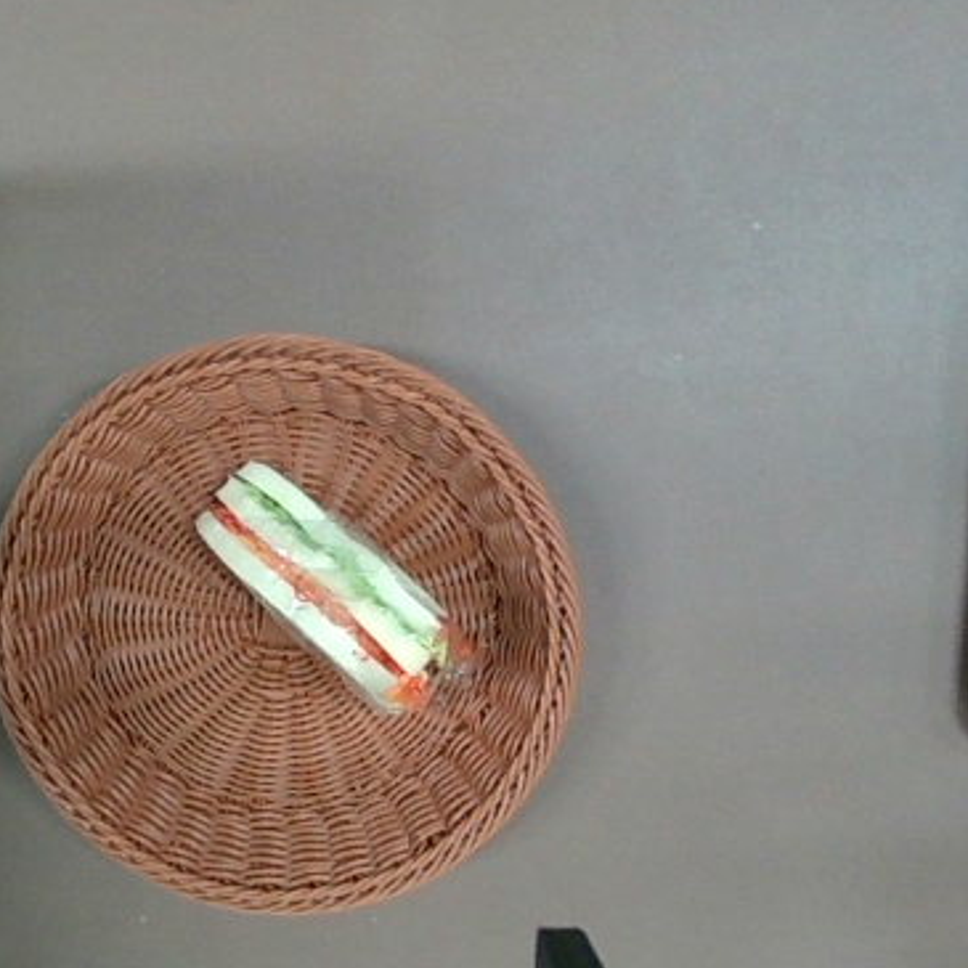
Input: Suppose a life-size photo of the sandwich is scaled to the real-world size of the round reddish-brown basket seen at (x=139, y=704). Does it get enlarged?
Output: Yes
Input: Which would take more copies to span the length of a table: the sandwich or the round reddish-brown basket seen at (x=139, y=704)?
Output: The sandwich
